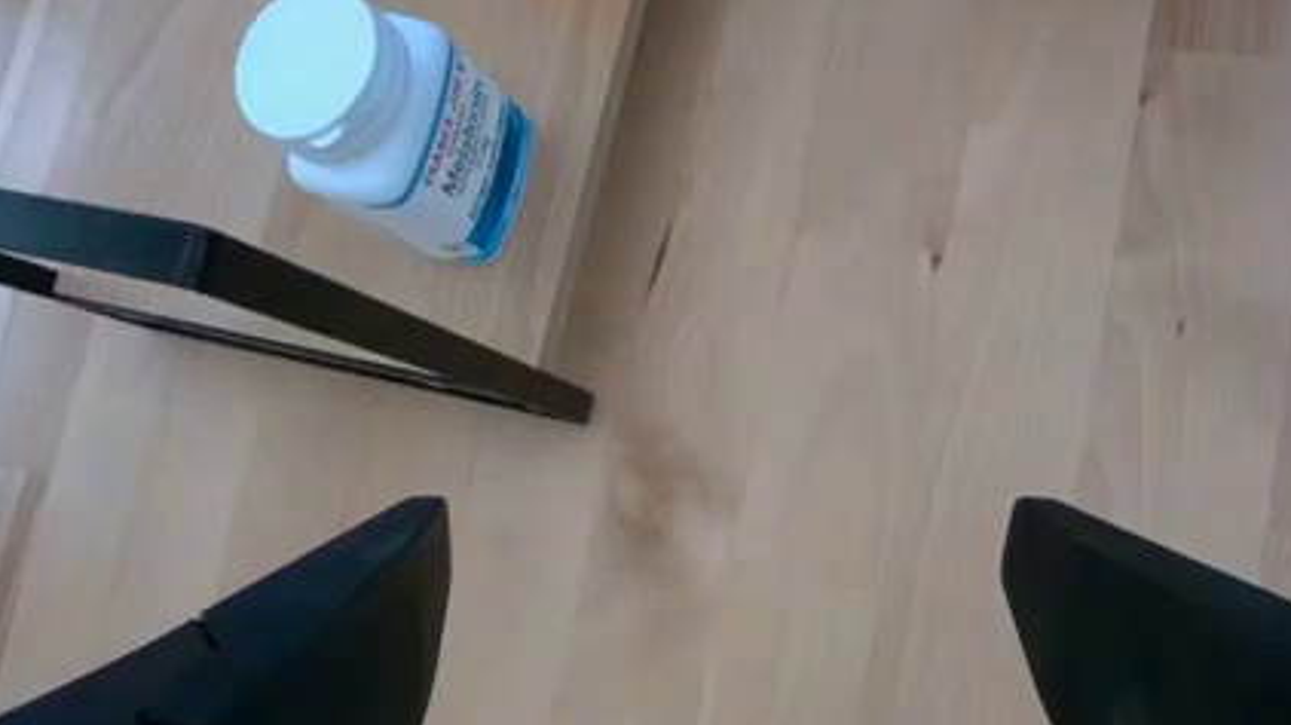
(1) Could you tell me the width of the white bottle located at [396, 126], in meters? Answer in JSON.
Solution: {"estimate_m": 0.052}
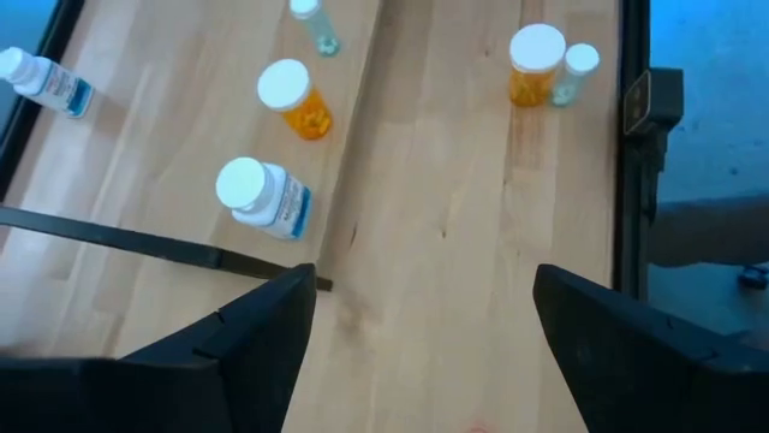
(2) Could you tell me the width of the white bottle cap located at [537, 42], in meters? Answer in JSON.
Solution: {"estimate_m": 0.045}
